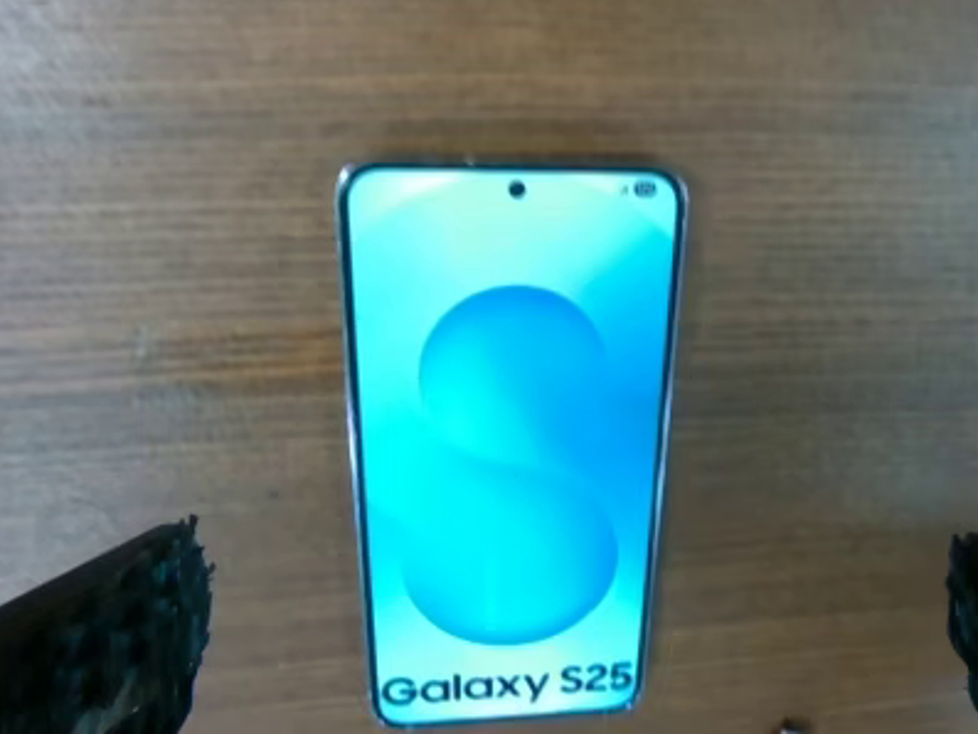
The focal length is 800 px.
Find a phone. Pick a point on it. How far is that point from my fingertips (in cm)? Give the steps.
Where the fingertips would meet: pixel (587, 576), depth: about 9.5 cm
Phone: pixel (508, 262), depth: about 16.7 cm
Forward = object depth - fingertip depth = 16.7 - 9.5 = 7.2 cm
Right of the fingertips: about -1.7 cm
Down from the fingertips: about -4.0 cm
Straight-line distance = sqrt(forward^2 + right^2 + down^2) = sqrt(7.2^2 + (-1.7)^2 + (-4.0)^2) = 8.4 cm
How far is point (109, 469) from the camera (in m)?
0.17
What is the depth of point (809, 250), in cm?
18.6
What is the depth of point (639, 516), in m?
0.19
